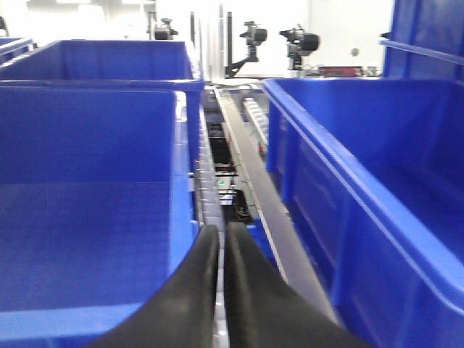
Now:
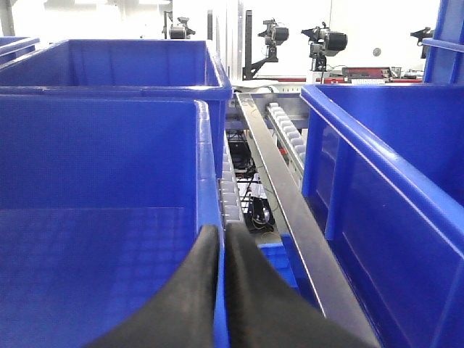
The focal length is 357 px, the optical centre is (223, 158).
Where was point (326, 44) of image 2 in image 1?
[301, 45]
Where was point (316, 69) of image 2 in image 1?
[293, 68]
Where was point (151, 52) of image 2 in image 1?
[136, 51]
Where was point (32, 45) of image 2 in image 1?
[27, 45]
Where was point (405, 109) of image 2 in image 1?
[349, 99]
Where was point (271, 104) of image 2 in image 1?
[247, 99]
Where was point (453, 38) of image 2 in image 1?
[404, 39]
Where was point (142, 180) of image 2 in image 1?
[130, 159]
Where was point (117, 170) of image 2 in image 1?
[108, 150]
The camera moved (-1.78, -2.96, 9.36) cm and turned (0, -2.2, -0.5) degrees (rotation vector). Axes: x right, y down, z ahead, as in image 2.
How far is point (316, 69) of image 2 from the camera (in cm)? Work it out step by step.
In image 1: (293, 68)
Lens distortion: small
Corrected for the turn = (293, 68) rotated by (0, 2.2, 0.5) degrees = (308, 68)
Disparity in x = 308 - 316 = -8 px, too small to triangulate
Estimated depth ~ 182.0 cm
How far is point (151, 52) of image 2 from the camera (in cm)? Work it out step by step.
In image 1: (136, 51)
Lens distortion: small
Corrected for the turn = (136, 51) rotated by (0, 2.2, 0.5) degrees = (151, 51)
Disparity in y = 51 - 52 = -1 px, too small to triangulate
Estimated depth ~ 85.7 cm
